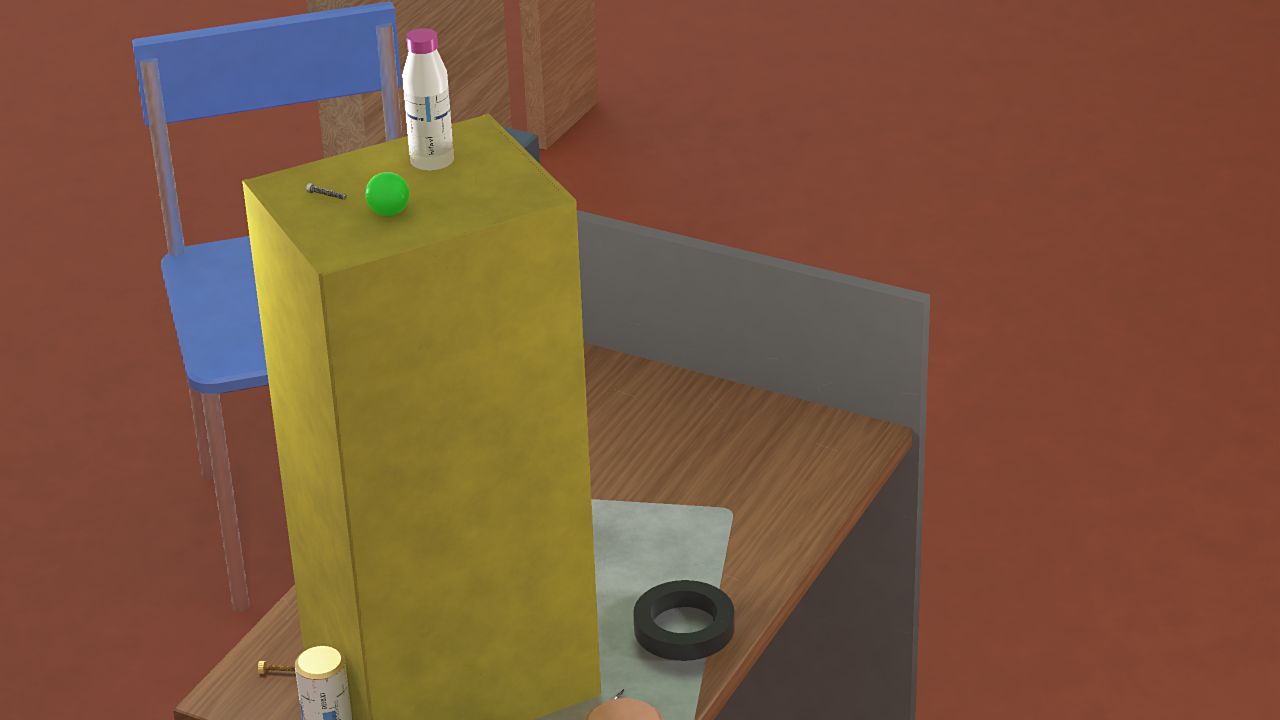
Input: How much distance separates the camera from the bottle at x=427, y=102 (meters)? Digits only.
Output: 2.65
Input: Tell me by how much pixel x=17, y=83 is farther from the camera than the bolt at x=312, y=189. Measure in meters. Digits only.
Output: 3.32
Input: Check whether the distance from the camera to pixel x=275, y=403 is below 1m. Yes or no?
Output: No
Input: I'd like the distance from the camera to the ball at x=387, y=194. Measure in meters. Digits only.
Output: 2.59
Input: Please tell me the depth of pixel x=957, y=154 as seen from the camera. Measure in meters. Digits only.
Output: 5.58
